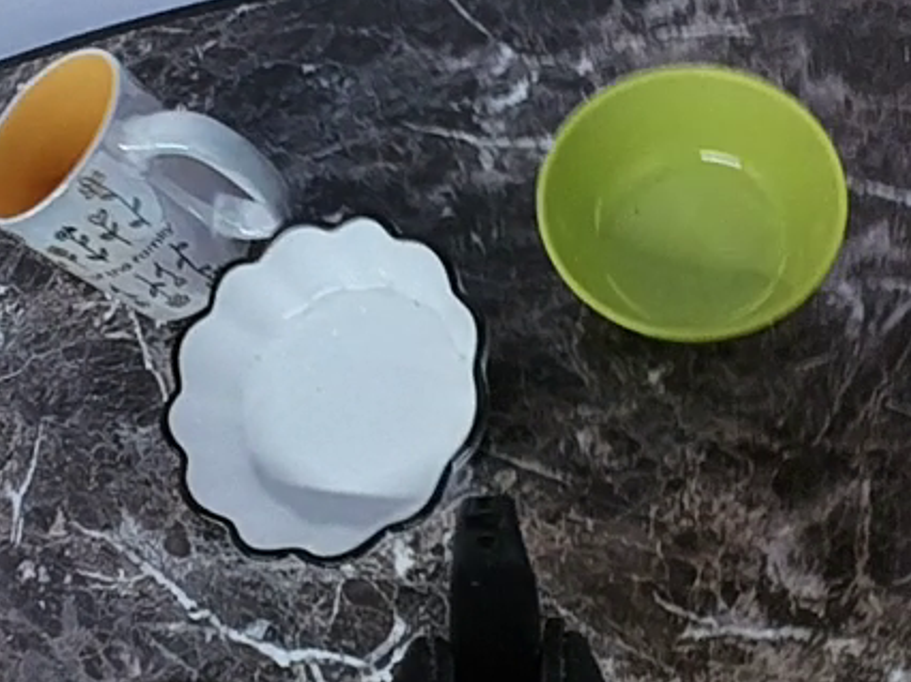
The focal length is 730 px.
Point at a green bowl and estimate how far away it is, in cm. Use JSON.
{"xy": [691, 189], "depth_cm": 29.6}
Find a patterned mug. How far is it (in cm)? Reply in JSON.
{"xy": [140, 195], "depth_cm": 27.5}
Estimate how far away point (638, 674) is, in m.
0.240
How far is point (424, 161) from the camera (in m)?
0.353
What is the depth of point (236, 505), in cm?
26.9
